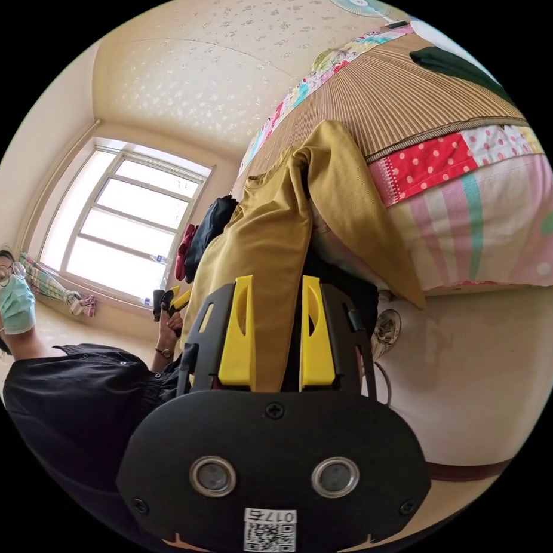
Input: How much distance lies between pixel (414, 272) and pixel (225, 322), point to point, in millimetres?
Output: 285mm
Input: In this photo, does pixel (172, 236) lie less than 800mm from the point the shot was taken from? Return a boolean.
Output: false
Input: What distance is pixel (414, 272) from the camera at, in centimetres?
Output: 21.7cm
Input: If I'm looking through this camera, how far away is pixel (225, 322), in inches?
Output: 3.2in
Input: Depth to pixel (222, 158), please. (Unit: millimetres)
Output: 1705mm
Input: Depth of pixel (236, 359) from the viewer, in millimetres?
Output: 65mm
